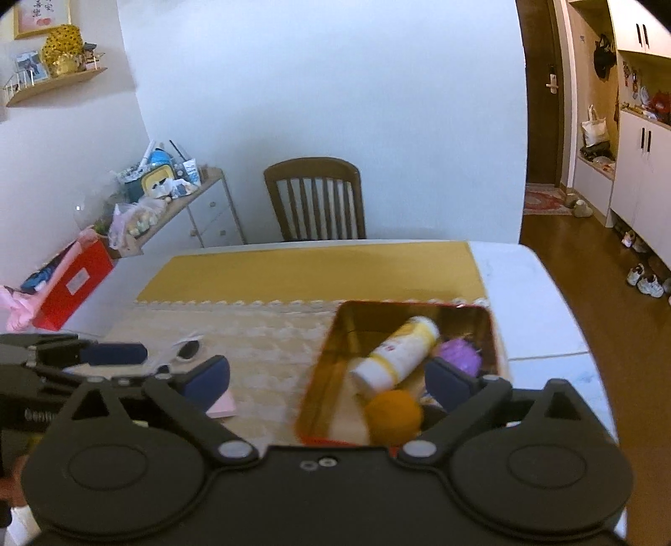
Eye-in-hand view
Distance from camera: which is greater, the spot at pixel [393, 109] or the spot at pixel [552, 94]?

the spot at pixel [552, 94]

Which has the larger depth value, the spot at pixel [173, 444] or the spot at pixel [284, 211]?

the spot at pixel [284, 211]

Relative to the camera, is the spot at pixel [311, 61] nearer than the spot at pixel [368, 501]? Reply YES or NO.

NO

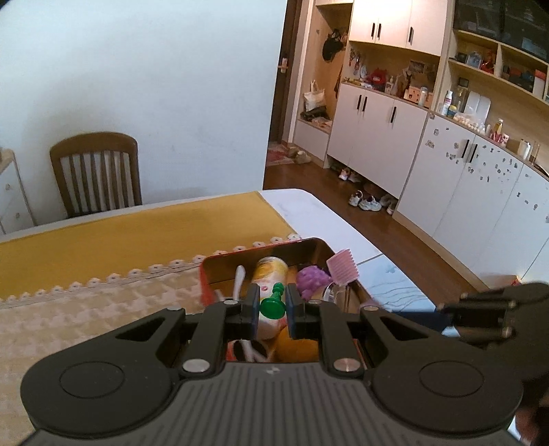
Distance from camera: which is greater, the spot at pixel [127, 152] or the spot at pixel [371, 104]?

the spot at pixel [371, 104]

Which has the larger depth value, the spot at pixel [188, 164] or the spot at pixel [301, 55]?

the spot at pixel [301, 55]

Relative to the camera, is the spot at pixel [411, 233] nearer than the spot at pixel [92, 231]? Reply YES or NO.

NO

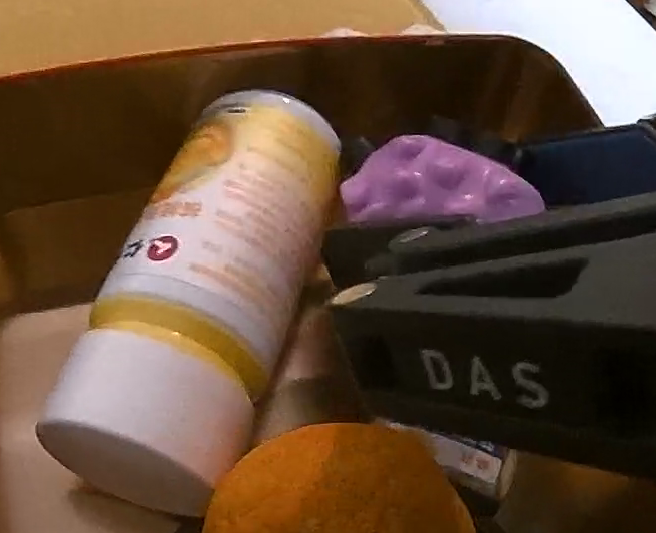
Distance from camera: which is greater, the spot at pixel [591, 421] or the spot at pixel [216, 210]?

the spot at pixel [216, 210]

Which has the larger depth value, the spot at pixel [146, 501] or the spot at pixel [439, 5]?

the spot at pixel [439, 5]

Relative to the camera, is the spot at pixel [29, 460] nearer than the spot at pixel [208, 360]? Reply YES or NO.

NO

